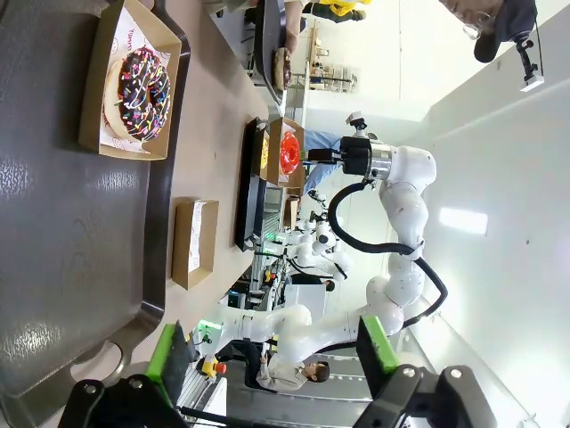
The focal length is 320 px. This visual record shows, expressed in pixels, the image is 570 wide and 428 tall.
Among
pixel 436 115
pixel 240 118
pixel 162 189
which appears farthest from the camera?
pixel 436 115

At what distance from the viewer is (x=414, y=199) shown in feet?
2.312

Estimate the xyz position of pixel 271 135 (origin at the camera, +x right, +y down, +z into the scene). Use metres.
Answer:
(-0.016, -0.174, 0.650)

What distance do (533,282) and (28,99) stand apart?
254.6 cm

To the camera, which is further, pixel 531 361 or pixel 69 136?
pixel 531 361

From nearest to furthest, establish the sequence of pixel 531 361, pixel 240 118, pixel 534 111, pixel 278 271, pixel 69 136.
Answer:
pixel 69 136 < pixel 240 118 < pixel 531 361 < pixel 534 111 < pixel 278 271

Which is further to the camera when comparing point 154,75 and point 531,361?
point 531,361

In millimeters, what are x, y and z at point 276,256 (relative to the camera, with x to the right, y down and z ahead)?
(-24, 322, 2895)

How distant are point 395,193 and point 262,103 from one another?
0.611 metres

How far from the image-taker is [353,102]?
4.291 metres

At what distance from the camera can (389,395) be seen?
8.4 centimetres

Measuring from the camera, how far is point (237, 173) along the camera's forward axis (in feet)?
2.886

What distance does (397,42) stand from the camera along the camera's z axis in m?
3.957

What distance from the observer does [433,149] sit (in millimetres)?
3762

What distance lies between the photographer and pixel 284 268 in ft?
10.602

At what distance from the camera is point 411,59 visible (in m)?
3.958

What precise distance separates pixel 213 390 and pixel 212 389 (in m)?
0.013

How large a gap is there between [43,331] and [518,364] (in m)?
2.574

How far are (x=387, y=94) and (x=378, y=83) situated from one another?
0.220 m

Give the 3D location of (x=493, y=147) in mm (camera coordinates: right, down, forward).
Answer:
(1885, -640, 2358)

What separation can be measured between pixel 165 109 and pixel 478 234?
2.986 meters

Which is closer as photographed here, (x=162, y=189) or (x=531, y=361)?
(x=162, y=189)

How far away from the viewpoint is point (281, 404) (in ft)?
12.232
